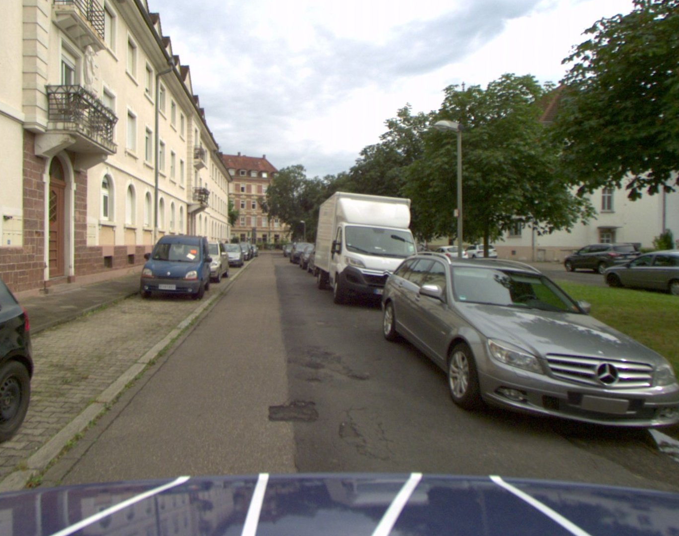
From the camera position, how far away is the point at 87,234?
1292 cm

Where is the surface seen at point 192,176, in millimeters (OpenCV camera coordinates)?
(-10168, -6213, 29209)

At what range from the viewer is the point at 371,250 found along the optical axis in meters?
12.9

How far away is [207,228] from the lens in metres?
39.0

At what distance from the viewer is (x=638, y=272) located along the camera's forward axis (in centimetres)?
1735

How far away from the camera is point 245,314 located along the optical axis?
10.4 m

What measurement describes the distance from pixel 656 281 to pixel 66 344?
695 inches

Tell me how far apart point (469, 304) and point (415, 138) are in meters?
21.8

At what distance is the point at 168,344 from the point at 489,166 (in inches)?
463

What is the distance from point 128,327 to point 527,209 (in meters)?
13.0

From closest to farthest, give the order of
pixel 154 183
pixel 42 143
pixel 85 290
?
pixel 42 143
pixel 85 290
pixel 154 183

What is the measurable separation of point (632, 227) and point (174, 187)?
123 ft

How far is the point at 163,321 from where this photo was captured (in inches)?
361

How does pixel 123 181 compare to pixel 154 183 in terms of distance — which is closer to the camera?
pixel 123 181

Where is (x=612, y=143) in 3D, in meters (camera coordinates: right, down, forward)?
(4.09, -1.93, 7.69)

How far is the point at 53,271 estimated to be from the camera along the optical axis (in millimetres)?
11165

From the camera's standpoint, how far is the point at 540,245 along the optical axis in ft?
134

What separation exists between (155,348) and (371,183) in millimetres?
18907

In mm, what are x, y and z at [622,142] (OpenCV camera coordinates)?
(4140, -1903, 7554)

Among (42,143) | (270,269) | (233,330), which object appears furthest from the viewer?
(270,269)

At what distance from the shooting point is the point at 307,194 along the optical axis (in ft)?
234

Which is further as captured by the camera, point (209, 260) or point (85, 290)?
point (209, 260)

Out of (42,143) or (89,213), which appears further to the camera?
(89,213)
